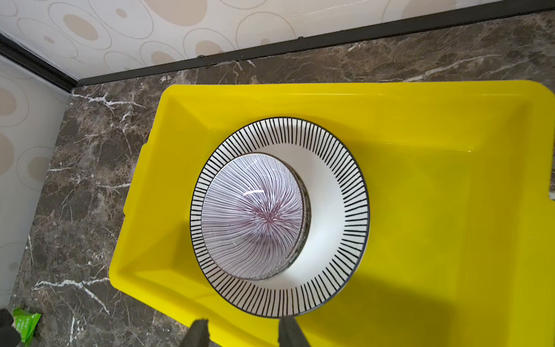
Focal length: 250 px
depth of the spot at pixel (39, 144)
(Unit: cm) In camera coordinates, the spot at pixel (39, 144) has a depth of 55.8 cm.
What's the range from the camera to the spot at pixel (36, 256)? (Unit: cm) The z-distance from the camera to the spot at pixel (36, 256) is 46.5 cm.
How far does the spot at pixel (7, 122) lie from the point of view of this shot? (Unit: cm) The spot at pixel (7, 122) sits 50.1 cm from the camera.
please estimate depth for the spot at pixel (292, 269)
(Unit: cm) The depth of the spot at pixel (292, 269) is 27.6 cm.
